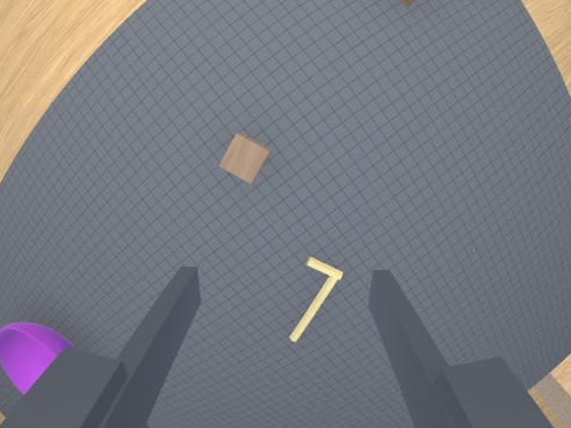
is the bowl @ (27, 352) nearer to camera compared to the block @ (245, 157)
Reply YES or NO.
NO
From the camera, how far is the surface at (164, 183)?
about 23 cm
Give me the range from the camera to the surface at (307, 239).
about 24 cm
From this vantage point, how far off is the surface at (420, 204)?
about 23 cm
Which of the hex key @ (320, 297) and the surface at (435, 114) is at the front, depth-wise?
the surface at (435, 114)
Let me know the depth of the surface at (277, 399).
about 29 cm
